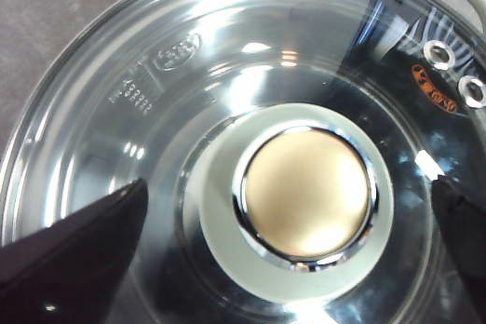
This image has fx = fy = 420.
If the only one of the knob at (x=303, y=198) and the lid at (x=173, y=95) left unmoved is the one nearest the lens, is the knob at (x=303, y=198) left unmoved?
yes
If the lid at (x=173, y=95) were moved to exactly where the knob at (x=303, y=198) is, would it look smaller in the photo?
no
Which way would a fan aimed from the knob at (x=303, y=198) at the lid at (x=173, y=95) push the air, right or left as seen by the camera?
left
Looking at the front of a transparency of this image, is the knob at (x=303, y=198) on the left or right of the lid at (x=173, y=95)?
right
